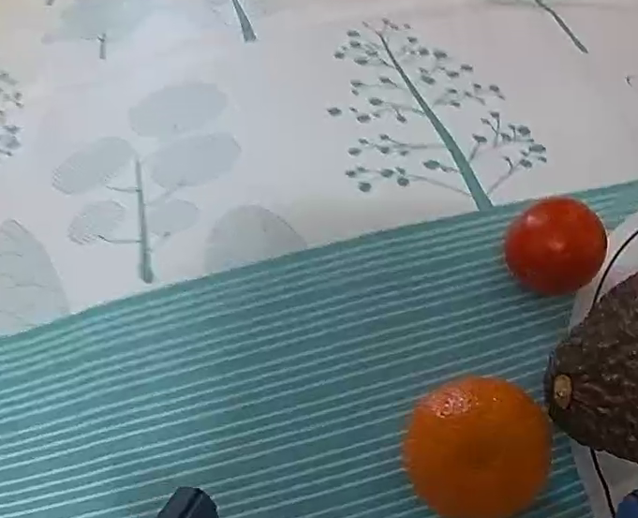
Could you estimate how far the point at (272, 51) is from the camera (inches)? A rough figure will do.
11in
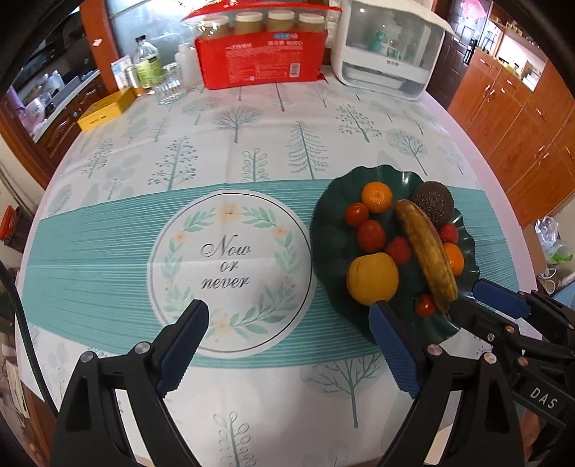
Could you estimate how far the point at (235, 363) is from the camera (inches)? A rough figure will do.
8in
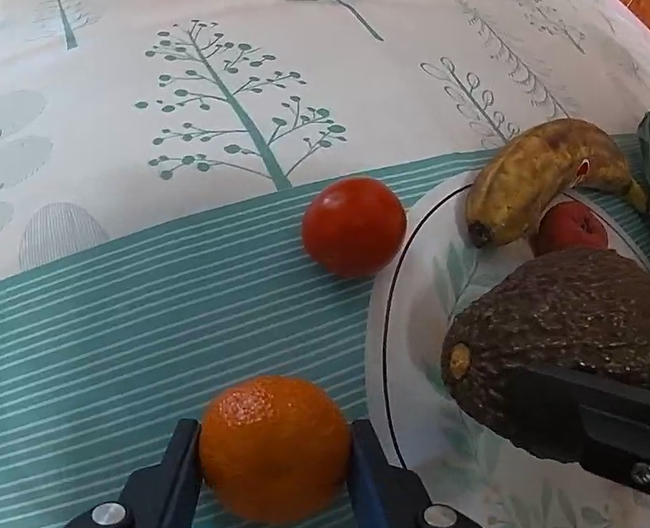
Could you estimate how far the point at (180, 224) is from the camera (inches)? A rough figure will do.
6in
